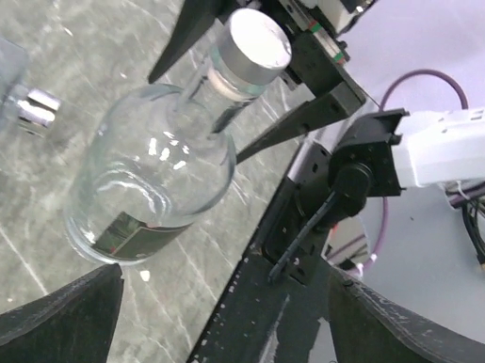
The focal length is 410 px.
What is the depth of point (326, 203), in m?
0.432
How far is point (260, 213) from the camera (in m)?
0.466
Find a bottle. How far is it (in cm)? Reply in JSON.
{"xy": [153, 179], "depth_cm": 24.2}
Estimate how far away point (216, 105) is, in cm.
20.7
